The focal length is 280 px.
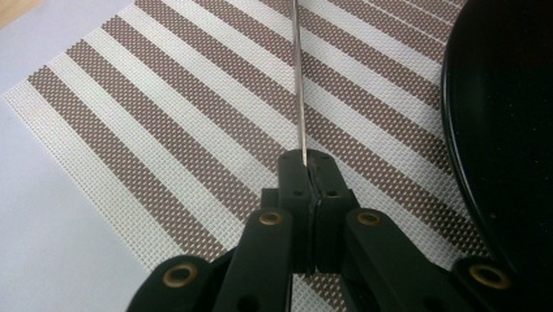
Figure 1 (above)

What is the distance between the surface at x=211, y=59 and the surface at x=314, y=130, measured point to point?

Estimated: 64 millimeters.

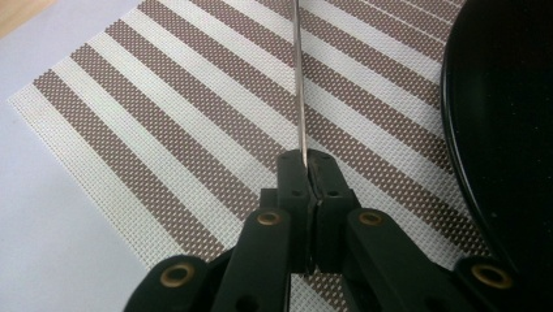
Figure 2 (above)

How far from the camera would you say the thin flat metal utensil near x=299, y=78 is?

Roughly 130 millimeters.

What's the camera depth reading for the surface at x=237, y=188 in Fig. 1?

Around 115 millimeters.

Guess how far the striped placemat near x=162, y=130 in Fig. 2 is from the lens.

It's roughly 129 millimeters from the lens.

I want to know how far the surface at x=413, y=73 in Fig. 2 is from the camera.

Around 130 millimeters.

